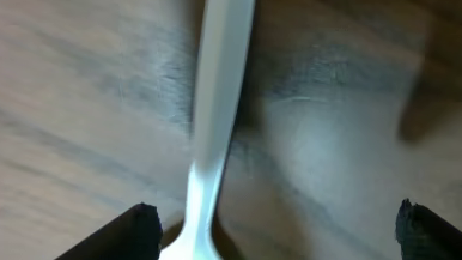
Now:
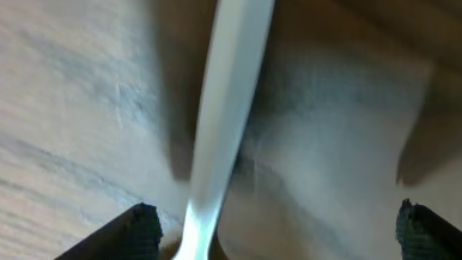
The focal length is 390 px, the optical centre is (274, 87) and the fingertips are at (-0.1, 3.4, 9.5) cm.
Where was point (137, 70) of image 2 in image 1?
[140, 63]
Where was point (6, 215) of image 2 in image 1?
[31, 199]
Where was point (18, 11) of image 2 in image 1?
[34, 14]
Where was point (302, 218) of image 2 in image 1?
[295, 198]
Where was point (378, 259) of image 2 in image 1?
[369, 235]
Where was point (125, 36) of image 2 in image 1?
[129, 33]
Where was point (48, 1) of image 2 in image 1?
[58, 4]
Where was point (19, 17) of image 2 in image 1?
[35, 19]
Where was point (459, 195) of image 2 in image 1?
[438, 172]
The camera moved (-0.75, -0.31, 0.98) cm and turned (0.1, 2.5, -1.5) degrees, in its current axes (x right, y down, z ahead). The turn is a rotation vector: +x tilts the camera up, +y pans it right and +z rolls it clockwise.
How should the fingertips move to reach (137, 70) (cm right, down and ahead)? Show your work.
Match in image 1: (140, 63)
Lens distortion: small
Corrected for the turn = (140, 63) rotated by (-0.1, -2.5, 1.5) degrees = (121, 60)
Disparity in x = 121 - 137 = -16 px
Pixels from centre = 121 - 274 = -153 px
Depth = (focal length · move right - pixels from centre · move ahead) / disparity = (390 · (-0.75) - (-153) · 0.98) / (-16) = (-292.5 - (-149.94)) / (-16) = -142.56 / (-16) = 8.9 cm
Right of the camera = (x - centre x) · depth / focal length = (137 - 274) · 8.9 / 390 = -3.1 cm
Down from the camera = (y - centre y) · depth / focal length = (70 - 87) · 8.9 / 390 = -0.4 cm
Offset = (right, down, depth) - fingertips = (-3.1, -0.4, 8.9) - (-0.1, 3.4, 9.5) = (-3.0, -3.8, -0.6) cm
Would closing now pinch that exact spot? no
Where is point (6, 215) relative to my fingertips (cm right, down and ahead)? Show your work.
Match in image 1: (31, 199)
Lens distortion: small
Corrected for the turn = (31, 199) rotated by (-0.1, -2.5, 1.5) degrees = (4, 196)
Disparity in y = 196 - 215 = -19 px
Pixels from centre = 196 - 87 = 109 px
Depth = (focal length · move down - pixels from centre · move ahead) / disparity = (390 · (-0.31) - 109 · 0.98) / (-19) = (-120.9 - 106.82) / (-19) = -227.72 / (-19) = 12.0 cm
Right of the camera ≈ -8.4 cm
Down from the camera ≈ 4.0 cm
Offset = (right, down, depth) - fingertips = (-8.4, 4.0, 12.0) - (-0.1, 3.4, 9.5) = (-8.3, 0.6, 2.5) cm
Would closing now pinch that exact spot? no
